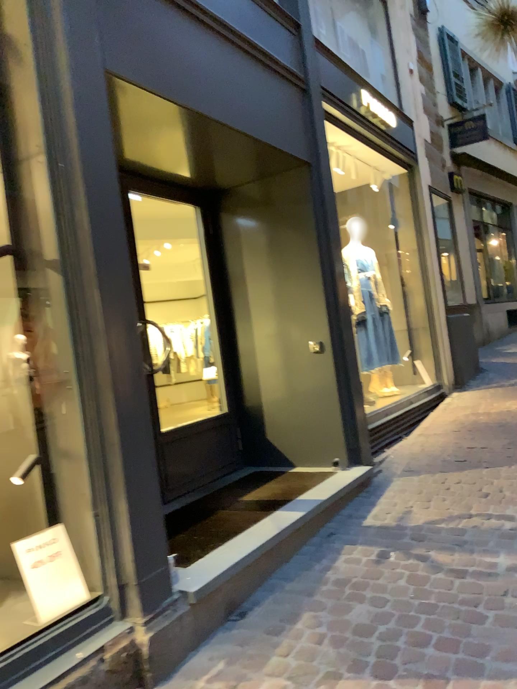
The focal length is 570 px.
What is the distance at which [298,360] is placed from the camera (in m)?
4.30

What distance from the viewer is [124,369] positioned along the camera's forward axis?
2.29 metres

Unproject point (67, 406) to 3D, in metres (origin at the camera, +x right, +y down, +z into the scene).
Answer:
(-0.76, 0.28, 2.29)

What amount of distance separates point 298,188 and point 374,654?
3104mm

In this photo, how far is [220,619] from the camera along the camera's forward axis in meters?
2.48

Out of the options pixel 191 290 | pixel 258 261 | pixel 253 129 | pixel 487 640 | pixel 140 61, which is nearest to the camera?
pixel 487 640

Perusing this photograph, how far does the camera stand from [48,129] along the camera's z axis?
2291 mm

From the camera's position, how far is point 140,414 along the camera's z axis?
2307mm

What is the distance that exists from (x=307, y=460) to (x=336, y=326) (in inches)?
41.3

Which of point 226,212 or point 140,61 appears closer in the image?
point 140,61

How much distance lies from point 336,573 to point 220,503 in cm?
108

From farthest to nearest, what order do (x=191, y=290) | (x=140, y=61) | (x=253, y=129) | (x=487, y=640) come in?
(x=191, y=290) → (x=253, y=129) → (x=140, y=61) → (x=487, y=640)

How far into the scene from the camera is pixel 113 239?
2291mm

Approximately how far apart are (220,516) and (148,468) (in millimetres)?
1135

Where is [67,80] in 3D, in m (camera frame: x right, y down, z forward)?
(-0.76, -1.02, 2.28)

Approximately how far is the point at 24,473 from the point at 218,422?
6.52 feet

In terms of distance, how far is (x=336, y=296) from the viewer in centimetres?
418

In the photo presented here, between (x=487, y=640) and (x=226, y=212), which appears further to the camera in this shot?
(x=226, y=212)

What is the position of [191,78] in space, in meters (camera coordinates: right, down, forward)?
(-0.35, -1.37, 3.02)

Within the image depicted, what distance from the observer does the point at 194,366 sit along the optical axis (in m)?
4.73

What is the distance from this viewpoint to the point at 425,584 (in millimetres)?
2525

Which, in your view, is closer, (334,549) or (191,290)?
(334,549)

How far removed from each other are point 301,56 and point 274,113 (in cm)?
75
